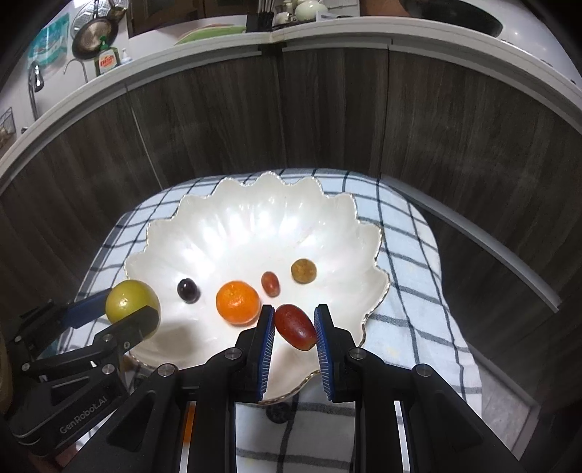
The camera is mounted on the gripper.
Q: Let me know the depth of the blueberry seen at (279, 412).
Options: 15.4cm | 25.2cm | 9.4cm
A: 15.4cm
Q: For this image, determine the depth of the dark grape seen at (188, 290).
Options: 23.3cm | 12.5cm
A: 23.3cm
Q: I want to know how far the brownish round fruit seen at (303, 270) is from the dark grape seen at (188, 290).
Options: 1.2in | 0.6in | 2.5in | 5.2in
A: 5.2in
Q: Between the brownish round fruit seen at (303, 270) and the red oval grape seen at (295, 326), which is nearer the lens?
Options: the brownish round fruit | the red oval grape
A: the red oval grape
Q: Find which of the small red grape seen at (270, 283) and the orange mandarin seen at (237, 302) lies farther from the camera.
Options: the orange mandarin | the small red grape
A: the small red grape
